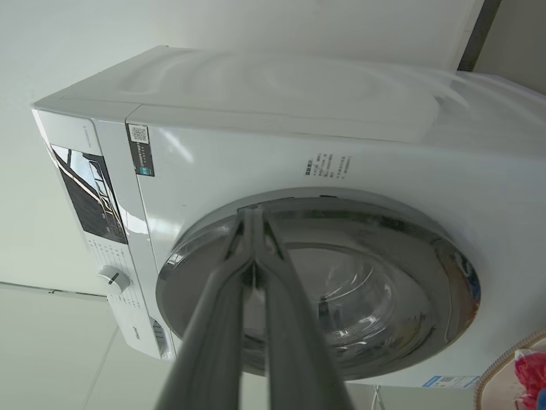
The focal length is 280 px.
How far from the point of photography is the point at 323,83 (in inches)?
19.50

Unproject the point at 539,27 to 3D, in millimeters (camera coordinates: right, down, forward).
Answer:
(573, -381, 612)

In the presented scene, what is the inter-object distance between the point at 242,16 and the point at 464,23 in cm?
57.7

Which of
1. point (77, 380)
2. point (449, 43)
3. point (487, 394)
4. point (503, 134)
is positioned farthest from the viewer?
point (77, 380)

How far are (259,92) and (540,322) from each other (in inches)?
24.53

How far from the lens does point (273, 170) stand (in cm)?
33.0

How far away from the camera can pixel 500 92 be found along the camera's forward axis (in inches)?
22.45

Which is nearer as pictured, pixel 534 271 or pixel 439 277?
pixel 439 277

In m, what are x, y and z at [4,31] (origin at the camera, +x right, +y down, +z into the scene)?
(-0.782, -0.508, 0.725)

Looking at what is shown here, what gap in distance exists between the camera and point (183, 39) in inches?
29.64

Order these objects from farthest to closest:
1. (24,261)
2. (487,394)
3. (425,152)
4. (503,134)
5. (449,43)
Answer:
(24,261) → (449,43) → (487,394) → (503,134) → (425,152)

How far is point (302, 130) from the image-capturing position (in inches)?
12.18

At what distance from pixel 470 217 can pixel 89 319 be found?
5.548ft

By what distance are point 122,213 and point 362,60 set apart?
0.741 meters

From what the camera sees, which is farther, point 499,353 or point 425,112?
point 499,353

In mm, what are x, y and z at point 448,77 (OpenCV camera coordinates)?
(387, -282, 642)

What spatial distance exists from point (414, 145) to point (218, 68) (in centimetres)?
38.7

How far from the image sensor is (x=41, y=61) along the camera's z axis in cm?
77.7

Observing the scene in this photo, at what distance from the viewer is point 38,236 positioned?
122.9cm

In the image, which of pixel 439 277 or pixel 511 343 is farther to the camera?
pixel 511 343

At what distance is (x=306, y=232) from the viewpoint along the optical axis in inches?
12.97

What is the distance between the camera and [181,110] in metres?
0.328

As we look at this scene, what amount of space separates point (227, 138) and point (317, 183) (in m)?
0.118
